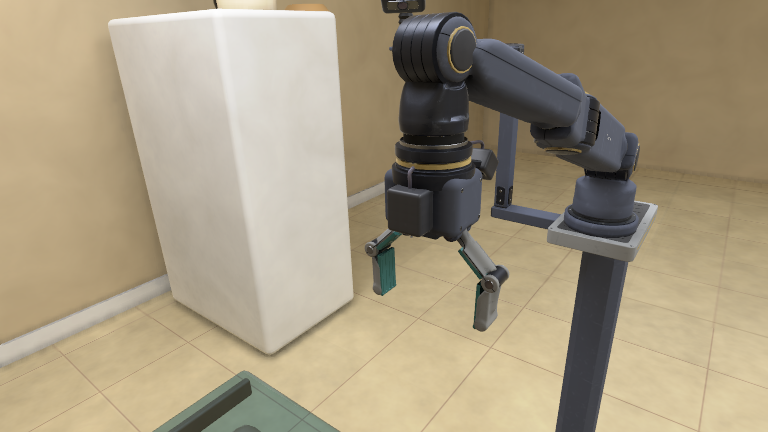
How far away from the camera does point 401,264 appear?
2833 mm

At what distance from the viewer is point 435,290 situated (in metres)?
2.54

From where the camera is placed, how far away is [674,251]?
2.88 m

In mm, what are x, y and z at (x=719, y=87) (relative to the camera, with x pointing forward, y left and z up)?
(4010, -3003, 1150)

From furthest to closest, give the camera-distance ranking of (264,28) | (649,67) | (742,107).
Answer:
(649,67)
(742,107)
(264,28)

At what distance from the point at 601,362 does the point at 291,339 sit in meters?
1.44

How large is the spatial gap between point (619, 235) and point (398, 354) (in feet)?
4.60

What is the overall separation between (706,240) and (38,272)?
3.90 meters

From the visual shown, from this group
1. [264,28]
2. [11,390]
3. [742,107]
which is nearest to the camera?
[264,28]

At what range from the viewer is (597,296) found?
102.4 cm

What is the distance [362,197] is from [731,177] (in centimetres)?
343.3

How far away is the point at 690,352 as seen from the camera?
6.535 feet

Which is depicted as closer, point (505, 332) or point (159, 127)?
point (159, 127)

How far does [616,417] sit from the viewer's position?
5.489 ft

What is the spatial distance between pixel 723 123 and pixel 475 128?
2.38 metres

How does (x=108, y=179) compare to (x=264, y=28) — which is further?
(x=108, y=179)

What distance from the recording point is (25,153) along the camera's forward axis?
1.96 meters

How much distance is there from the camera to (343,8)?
3.28m

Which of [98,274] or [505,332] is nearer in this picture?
[505,332]

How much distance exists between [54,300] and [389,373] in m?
1.66

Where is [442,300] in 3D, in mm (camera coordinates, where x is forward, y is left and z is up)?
(2439, -318, -460)

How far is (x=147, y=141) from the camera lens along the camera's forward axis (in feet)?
6.86

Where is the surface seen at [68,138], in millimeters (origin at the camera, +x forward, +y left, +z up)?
(2080, 1464, 360)
